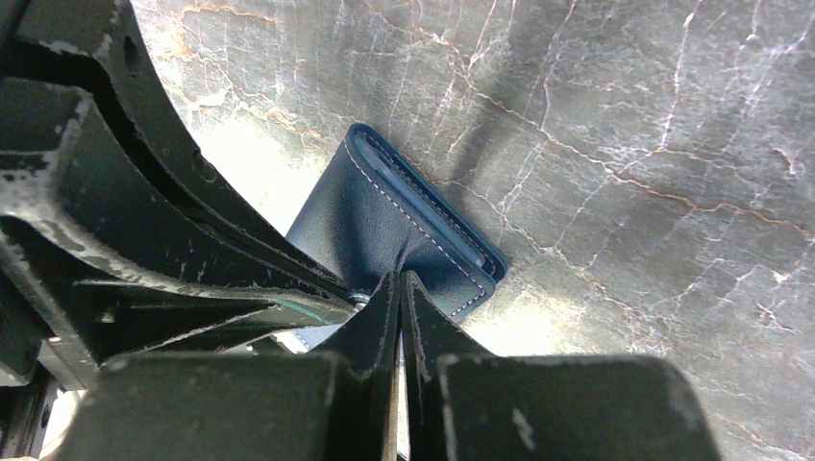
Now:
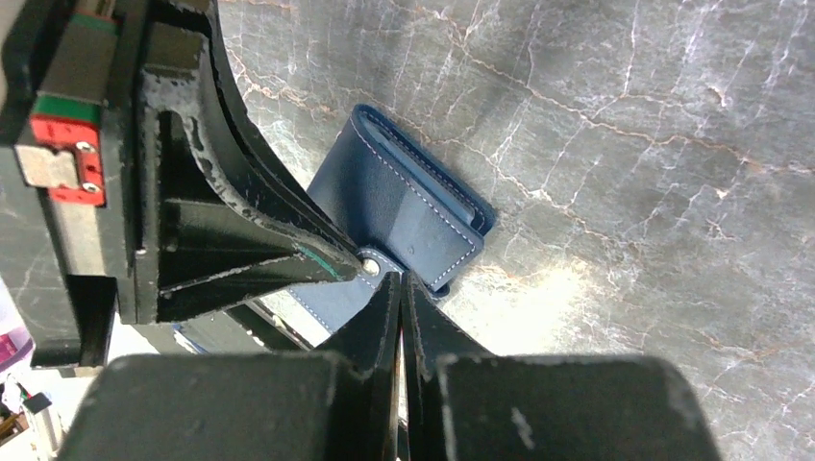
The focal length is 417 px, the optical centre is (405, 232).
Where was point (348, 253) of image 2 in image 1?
[336, 298]
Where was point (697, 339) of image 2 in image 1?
[735, 433]
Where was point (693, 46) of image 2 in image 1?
[756, 97]
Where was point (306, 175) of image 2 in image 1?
[296, 202]
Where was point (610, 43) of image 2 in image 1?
[647, 86]
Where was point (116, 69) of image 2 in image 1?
out of view
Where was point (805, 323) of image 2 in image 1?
out of view
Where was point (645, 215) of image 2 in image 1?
[679, 290]
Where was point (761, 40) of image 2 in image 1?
out of view
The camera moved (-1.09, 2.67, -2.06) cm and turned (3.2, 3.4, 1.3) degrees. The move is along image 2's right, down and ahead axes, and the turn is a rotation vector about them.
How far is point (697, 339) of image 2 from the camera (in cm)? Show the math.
Match in image 1: (735, 433)
Lens distortion: small
Corrected for the turn = (735, 433) rotated by (-3.2, -3.4, -1.3) degrees = (709, 446)
Disparity in y = 446 - 339 = 107 px
Pixels from centre = 446 - 232 = 214 px
Depth = (focal length * move down - pixels from centre * move ahead) / disparity = (417 * 2.67 - 214 * (-2.06)) / 107 = (1113.39 - (-440.84)) / 107 = 1554.23 / 107 = 14.5 cm
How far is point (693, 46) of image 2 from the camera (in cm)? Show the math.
Match in image 1: (756, 97)
Lens distortion: small
Corrected for the turn = (756, 97) rotated by (-3.2, -3.4, -1.3) degrees = (708, 121)
Disparity in y = 121 - 46 = 75 px
Pixels from centre = 121 - 232 = -111 px
Depth = (focal length * move down - pixels from centre * move ahead) / disparity = (417 * 2.67 - (-111) * (-2.06)) / 75 = (1113.39 - 228.66) / 75 = 884.73 / 75 = 11.8 cm
